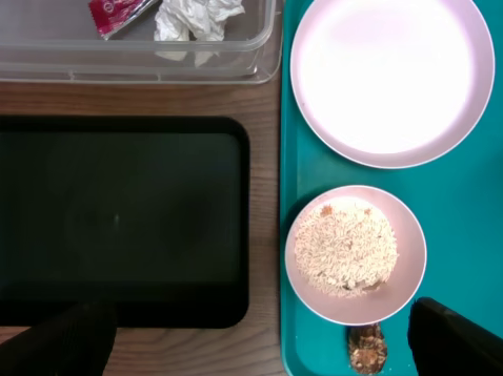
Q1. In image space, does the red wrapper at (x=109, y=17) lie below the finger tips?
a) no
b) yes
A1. a)

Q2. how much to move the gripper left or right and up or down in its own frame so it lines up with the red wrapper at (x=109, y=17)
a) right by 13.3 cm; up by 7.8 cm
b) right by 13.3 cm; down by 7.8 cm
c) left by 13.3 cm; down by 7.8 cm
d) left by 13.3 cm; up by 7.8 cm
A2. d)

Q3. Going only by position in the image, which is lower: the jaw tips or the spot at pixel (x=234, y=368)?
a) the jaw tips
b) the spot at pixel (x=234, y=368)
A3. b)

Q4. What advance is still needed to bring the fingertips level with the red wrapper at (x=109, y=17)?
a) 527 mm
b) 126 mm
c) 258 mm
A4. c)

